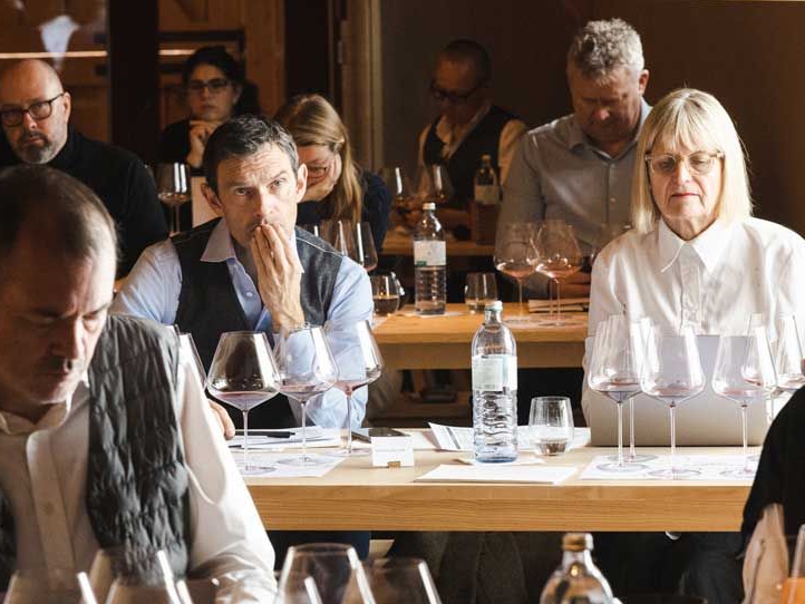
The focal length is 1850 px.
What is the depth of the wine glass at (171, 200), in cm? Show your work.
Endpoints: (174, 162), (173, 232)
Physical size ~ 27.2 cm
Size in pixels = sqrt((174 - 173)**2 + (232 - 162)**2) = 70 px
Distance = focal length * physical size / size in pixels = 1850 * 27.2 / 70 = 718.9 cm
